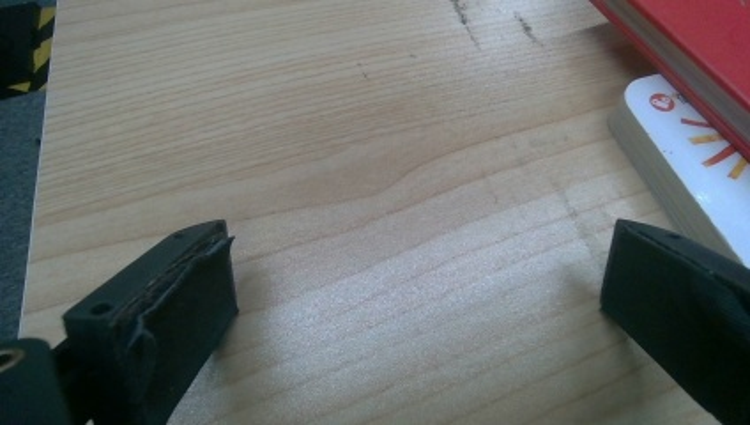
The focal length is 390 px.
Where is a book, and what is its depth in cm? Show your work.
Position in the image: (694, 170)
Edge pixels: (660, 200), (726, 142)
Size in the image = sqrt((726 - 660)^2 + (200 - 142)^2) = 88 px
Real size: about 2.3 cm
Distance from the camera = focal length * real size / size in the image = 390 * 2.3 / 88 = 10.2 cm
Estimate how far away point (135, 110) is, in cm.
12.7
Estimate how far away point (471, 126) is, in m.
0.122
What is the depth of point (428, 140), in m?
0.120
